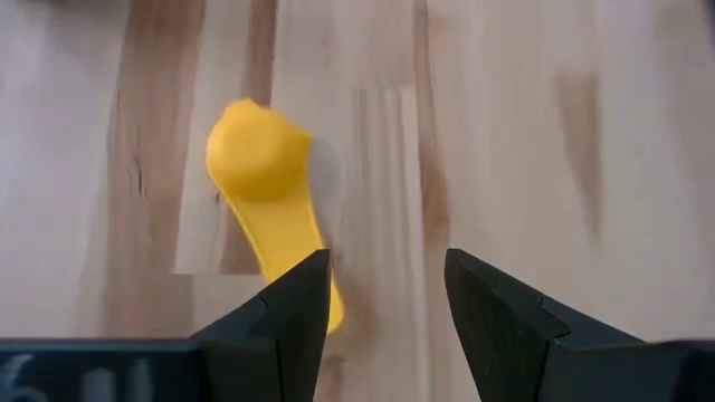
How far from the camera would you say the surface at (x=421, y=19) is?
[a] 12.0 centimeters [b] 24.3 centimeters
[b]

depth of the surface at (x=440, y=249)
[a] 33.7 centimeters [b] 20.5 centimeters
[b]

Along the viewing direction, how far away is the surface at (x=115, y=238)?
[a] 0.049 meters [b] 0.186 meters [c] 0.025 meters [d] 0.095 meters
[b]

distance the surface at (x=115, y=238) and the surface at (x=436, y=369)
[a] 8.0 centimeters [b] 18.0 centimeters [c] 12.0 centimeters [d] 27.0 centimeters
[b]

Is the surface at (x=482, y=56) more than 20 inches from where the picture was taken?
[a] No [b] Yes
[a]

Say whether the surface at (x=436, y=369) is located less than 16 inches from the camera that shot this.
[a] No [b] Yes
[b]

